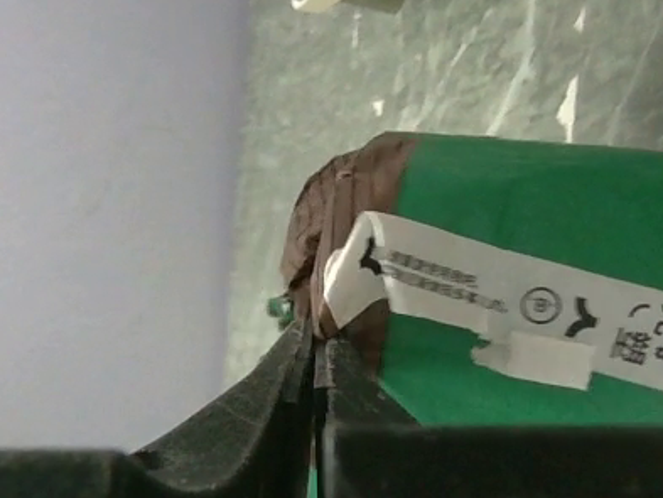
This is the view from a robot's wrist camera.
Along the optical axis, pixel (198, 113) is offset behind pixel (560, 7) by 45cm.
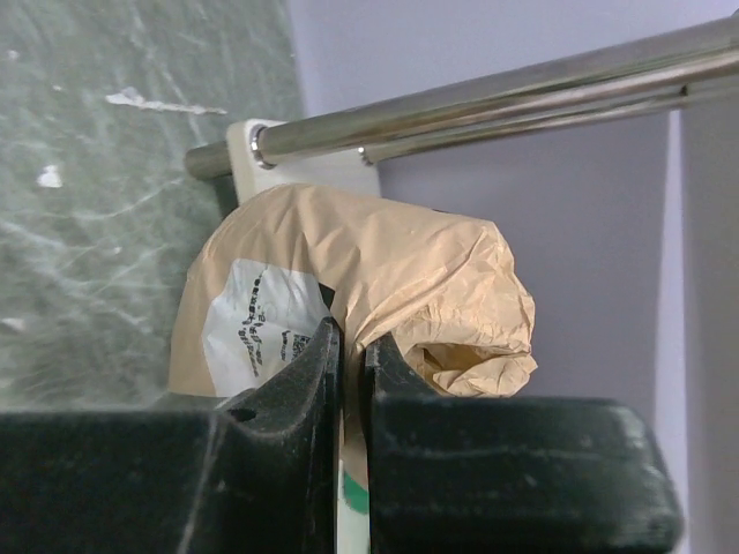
Along the optical axis, pixel (2, 285) is offset behind pixel (420, 336) by 8cm.
